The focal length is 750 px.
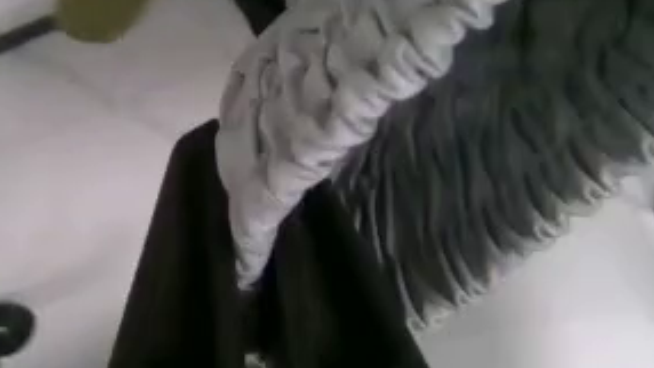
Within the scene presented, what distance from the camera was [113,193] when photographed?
0.737 metres

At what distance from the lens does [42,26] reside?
0.744 meters

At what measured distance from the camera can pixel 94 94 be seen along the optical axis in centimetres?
75.4

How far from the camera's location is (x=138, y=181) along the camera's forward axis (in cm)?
75.1

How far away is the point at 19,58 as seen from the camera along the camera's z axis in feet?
2.391

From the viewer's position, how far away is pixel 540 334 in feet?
2.964

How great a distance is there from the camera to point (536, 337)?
900mm

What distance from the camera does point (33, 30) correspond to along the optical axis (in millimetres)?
738

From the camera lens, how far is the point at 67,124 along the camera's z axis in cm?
73.4
